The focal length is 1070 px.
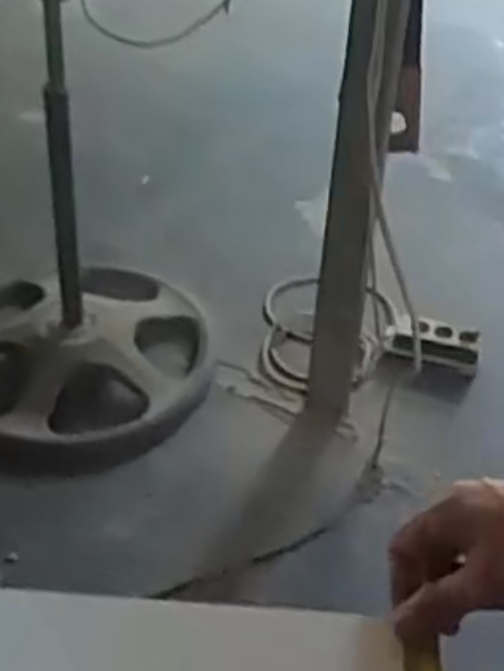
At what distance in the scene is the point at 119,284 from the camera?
1.97 meters

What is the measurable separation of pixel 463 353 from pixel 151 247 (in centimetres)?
74.8

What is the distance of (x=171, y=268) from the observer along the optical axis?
90.54 inches

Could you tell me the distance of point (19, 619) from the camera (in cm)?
57.1

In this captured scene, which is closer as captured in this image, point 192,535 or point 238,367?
point 192,535

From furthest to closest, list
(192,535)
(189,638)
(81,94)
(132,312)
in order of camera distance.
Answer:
(81,94) > (132,312) > (192,535) > (189,638)

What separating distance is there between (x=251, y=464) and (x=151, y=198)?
29.44 inches

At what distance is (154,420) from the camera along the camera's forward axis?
5.666 ft

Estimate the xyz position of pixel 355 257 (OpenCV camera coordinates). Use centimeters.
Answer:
(18.4, -13.9, 189.0)

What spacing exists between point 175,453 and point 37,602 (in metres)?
1.13

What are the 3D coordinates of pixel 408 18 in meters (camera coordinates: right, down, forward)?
(0.205, -0.420, 1.381)

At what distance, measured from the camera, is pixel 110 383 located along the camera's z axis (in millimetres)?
1794

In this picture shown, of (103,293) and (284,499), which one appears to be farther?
(103,293)

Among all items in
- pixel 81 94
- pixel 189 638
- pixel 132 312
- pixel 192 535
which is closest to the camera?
pixel 189 638

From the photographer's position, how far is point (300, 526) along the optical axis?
1.71 metres

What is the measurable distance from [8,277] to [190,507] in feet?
2.13

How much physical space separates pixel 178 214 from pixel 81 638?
5.730 feet

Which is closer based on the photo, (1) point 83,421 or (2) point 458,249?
(1) point 83,421

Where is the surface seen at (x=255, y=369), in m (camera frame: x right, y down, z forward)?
(0.008, 0.061, 1.948)

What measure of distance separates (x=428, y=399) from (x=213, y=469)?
0.38 meters

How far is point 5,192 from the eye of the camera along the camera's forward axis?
7.167 feet

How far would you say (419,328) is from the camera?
1863 millimetres

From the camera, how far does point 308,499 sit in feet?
5.62
